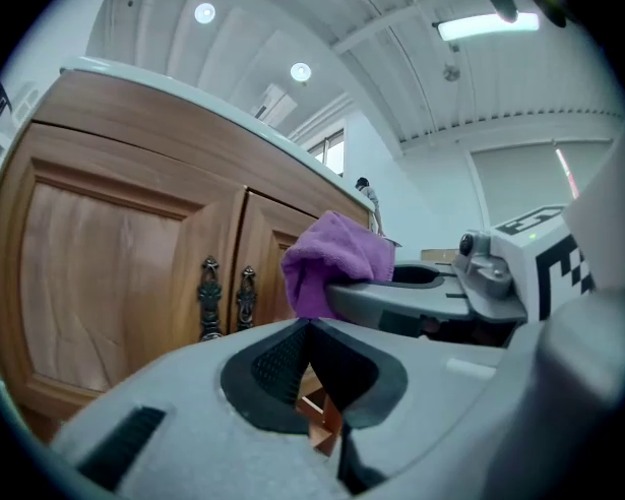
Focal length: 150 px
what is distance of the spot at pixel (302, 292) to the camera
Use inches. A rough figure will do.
About 5 in.
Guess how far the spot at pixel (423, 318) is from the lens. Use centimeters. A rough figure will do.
Around 7 cm.
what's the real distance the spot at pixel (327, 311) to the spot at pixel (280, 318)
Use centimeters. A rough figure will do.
I'd say 8 cm.
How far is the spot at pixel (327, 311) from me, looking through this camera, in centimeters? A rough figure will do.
Depth: 13 cm.
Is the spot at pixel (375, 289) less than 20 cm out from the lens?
yep
